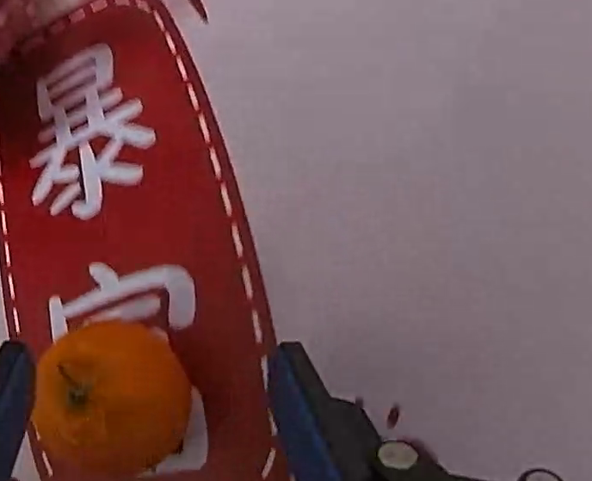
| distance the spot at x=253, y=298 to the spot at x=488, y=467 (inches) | 3.3 |
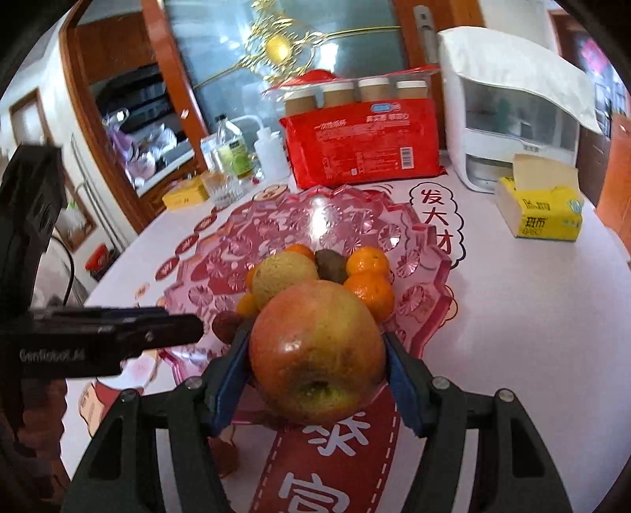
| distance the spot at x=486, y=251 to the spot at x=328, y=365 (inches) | 10.7 |
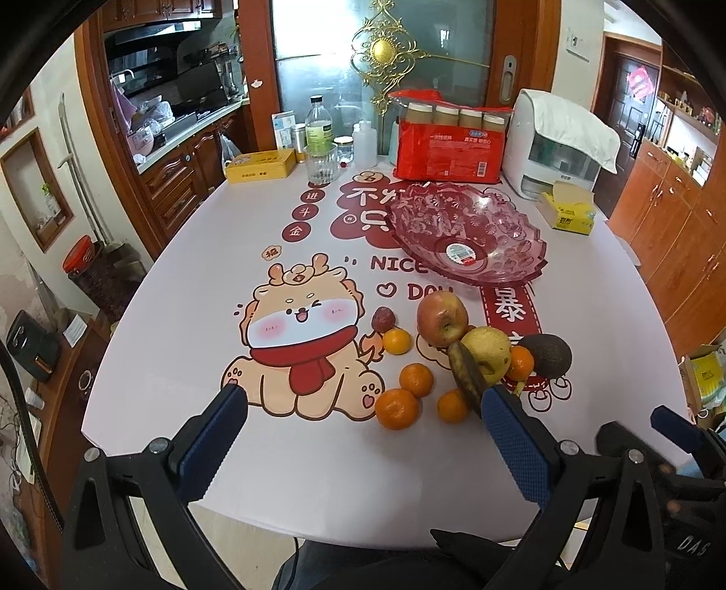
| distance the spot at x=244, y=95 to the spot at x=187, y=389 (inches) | 97.4 |
